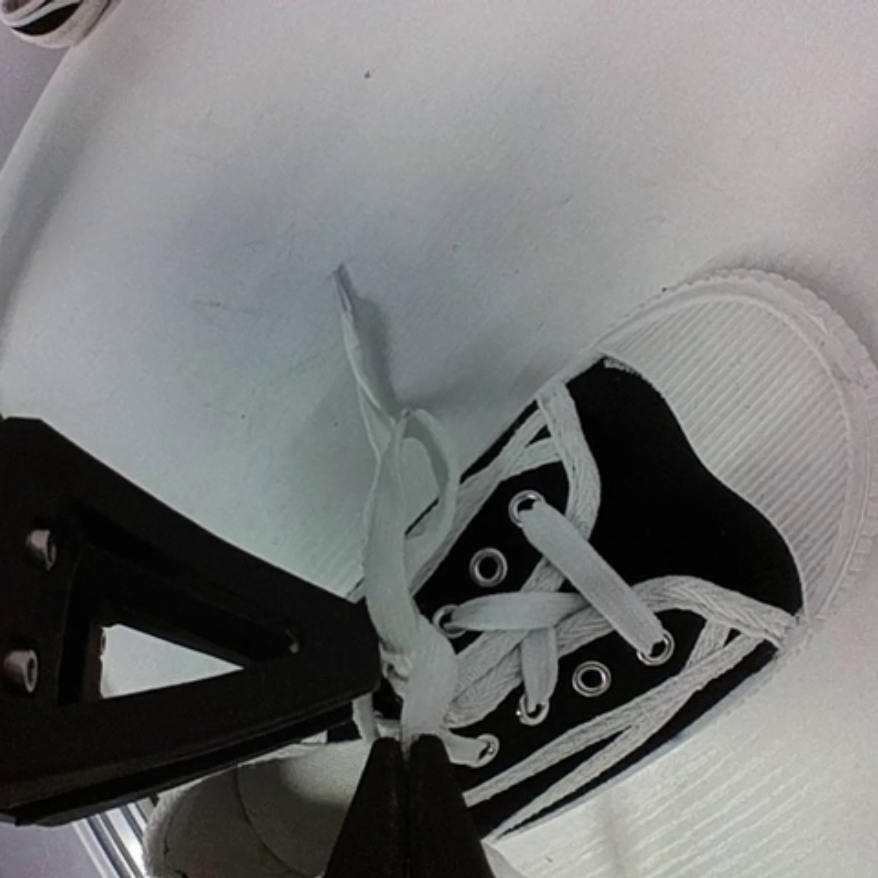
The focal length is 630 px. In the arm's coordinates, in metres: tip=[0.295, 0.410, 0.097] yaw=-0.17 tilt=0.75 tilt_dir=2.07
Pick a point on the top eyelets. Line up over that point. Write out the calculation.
Top eyelets: pixel (489, 749)
Spot straight below the gripper: (512, 692)
Error right in the picture ≈ -0.005 m
Error up in the picture ≈ -0.014 m
Picture right, in the arm's axes = (cos(yaw), sin(yaw)) = (cos(-0.17), sin(-0.17)) = (0.986, -0.169)
Picture up, in the arm's axes = (-sin(yaw), cos(yaw)) = (0.169, 0.986)
Move = error right × picture right + error up × picture up = -0.005 × (0.986, -0.169) + (-0.014) × (0.169, 0.986) = (-0.007, -0.013) m
New position = tip + move = (0.295, 0.410) + (-0.007, -0.013) = (0.288, 0.397) m
Distance to move = √((-0.007)² + (-0.013)²) = 0.015 m
Lined up before the move (within 0.02 m)? 0.015 < 0.02, so yes
